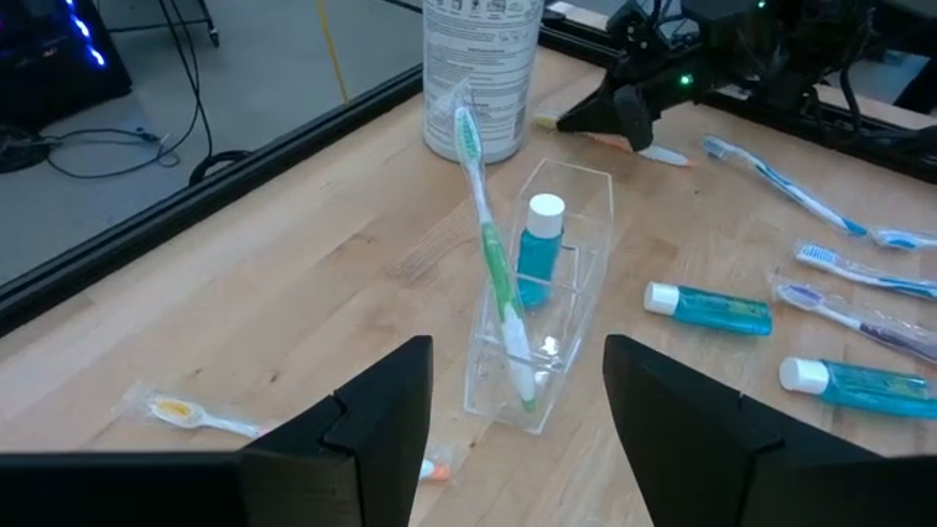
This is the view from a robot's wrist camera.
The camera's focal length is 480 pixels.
**Question:** Would the test x > width / 2 evaluate to true for the white cap at <805, 374>?
A: no
B: yes
**Answer:** B

**Question:** If I push the white cap at <805, 374> from its left side, will it move away from the centre or toward the centre of the photo?
A: away from the centre
B: toward the centre
**Answer:** A

